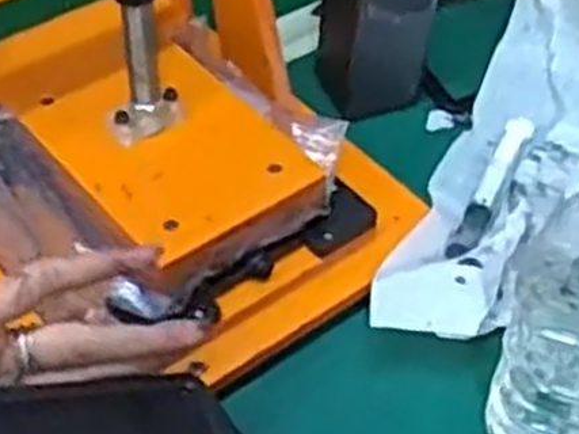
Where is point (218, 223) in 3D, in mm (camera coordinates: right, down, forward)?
(-34, 3, 525)

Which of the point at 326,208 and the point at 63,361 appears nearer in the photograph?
the point at 63,361

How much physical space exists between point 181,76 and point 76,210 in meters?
0.102

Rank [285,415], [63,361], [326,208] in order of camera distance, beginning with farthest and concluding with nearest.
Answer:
[326,208] > [285,415] > [63,361]

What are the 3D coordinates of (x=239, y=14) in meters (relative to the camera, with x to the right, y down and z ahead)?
(-0.028, -0.114, 0.606)

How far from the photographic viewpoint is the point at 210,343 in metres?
0.522

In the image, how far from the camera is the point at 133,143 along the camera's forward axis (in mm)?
557

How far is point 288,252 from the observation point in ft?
1.794

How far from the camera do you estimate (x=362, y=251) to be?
1.836 feet

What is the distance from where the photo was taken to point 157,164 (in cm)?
54.7

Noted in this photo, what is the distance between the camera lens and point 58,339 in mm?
427

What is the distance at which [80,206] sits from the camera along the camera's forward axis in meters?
0.530

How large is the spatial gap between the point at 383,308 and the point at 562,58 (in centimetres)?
24.0

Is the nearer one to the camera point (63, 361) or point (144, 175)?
point (63, 361)

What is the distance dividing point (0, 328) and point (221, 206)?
0.150 metres

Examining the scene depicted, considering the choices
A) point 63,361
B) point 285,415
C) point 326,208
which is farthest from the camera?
point 326,208

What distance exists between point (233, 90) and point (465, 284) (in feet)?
0.583

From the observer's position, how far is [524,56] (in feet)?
2.214

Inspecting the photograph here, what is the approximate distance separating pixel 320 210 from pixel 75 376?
175mm

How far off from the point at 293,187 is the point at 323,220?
0.028 metres

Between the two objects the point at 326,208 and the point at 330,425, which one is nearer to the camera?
the point at 330,425

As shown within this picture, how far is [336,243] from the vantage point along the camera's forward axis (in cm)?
56.0

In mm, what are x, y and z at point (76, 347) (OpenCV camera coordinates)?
(-84, 52, 429)
